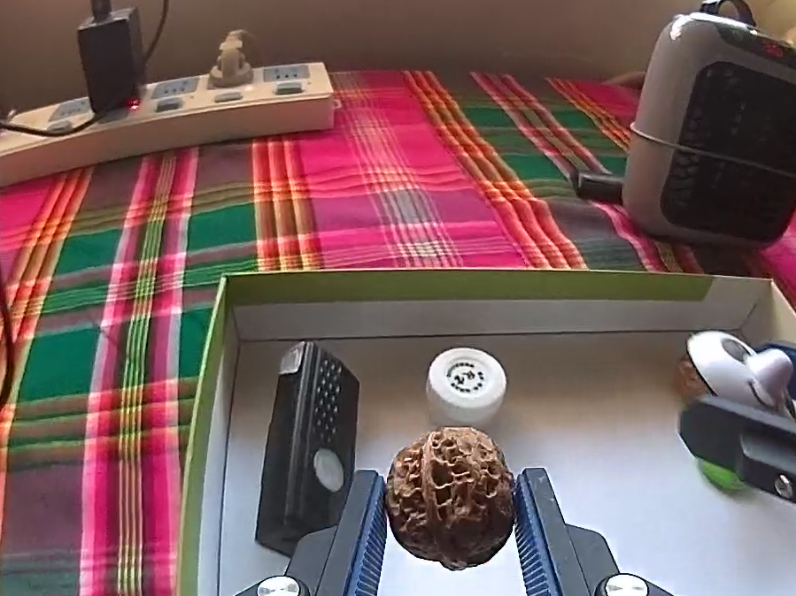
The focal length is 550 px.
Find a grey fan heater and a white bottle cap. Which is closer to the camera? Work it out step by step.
Grey fan heater: at (732, 126), depth ≈ 23.8 cm
White bottle cap: at (467, 385), depth ≈ 18.2 cm
Comparison: 18.2 < 23.8
Closer: white bottle cap
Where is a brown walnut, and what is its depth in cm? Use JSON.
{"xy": [449, 498], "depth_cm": 10.9}
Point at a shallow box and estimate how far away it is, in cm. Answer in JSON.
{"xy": [493, 312], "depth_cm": 21.3}
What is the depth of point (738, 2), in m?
0.243
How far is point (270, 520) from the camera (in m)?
0.136
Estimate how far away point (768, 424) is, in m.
0.117
